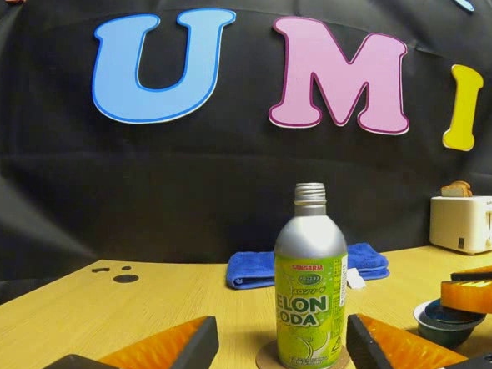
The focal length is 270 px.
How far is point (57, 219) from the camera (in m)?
0.491
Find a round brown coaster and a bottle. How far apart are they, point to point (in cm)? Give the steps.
Round brown coaster: at (269, 364), depth ~ 21.7 cm
Bottle: at (310, 243), depth ~ 20.3 cm
Offset across the image ~ 15.2 cm
Depth offset = 21.7 - 20.3 = 1.4 cm
Distance = sqrt(offset across the image**2 + depth offset**2) = sqrt(15.2**2 + 1.4**2) = 15.3 cm
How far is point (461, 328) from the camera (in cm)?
18.3
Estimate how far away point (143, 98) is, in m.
0.490
